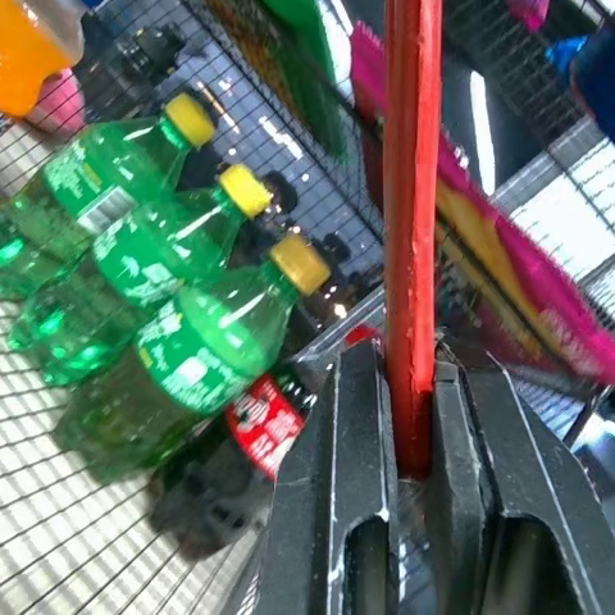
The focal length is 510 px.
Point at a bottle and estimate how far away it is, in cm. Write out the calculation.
Location: (212, 340)
Edge pixels: (87, 460), (309, 247)
Size in pixels = sqrt((309 - 87)^2 + (460 - 247)^2) = 308 px
Real size: about 15.2 cm
Distance = focal length * real size / size in pixels = 510 * 15.2 / 308 = 25.2 cm
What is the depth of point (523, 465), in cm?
6.3
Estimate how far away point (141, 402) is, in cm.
24.0
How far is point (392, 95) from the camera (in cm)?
7.0
